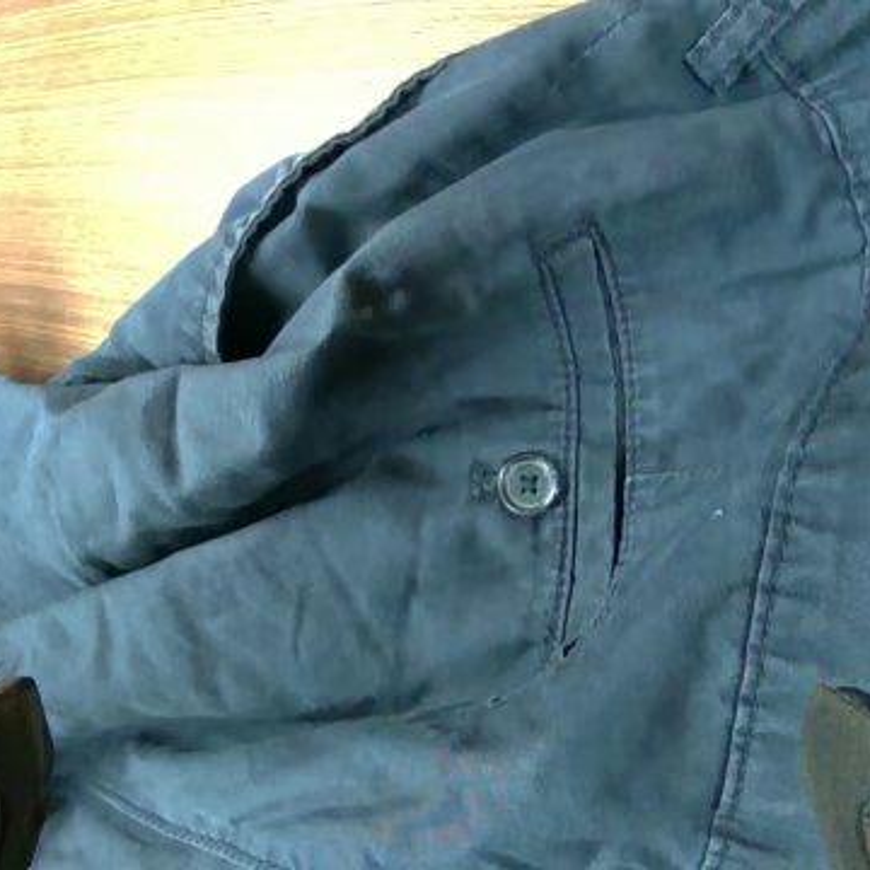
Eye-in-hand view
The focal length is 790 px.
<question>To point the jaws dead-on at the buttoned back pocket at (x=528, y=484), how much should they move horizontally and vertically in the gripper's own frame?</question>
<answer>You'd move 2.1 cm to the right and 2.4 cm down.</answer>
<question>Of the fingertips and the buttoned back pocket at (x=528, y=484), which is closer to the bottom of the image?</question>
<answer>The fingertips are nearer the bottom of the image than the buttoned back pocket at (x=528, y=484).</answer>
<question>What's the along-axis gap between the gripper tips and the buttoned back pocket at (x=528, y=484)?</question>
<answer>About 10.6 cm along the axis.</answer>
